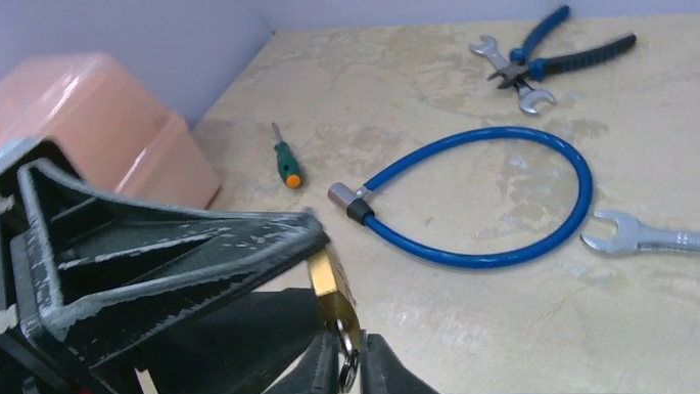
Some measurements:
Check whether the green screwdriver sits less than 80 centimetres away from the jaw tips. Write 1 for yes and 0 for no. 1
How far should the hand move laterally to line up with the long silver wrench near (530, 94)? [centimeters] 19.5 centimetres right
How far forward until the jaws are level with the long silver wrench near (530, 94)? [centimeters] ~37.7 centimetres
